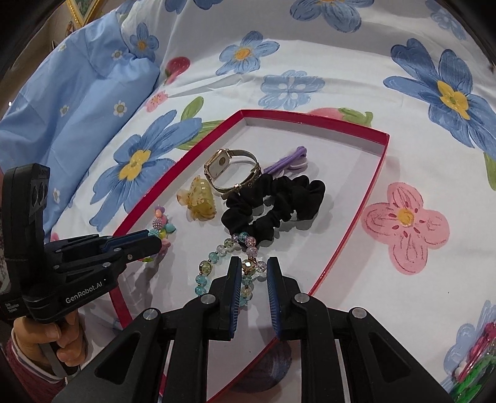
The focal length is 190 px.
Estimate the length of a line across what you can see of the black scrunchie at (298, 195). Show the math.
Physical size: about 8.5 cm
Opposite edges: (227, 228), (317, 180)
Size in pixels = sqrt((317 - 227)^2 + (228 - 180)^2) = 102 px
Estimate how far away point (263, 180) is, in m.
0.164
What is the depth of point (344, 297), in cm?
11.0
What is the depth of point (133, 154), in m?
0.326
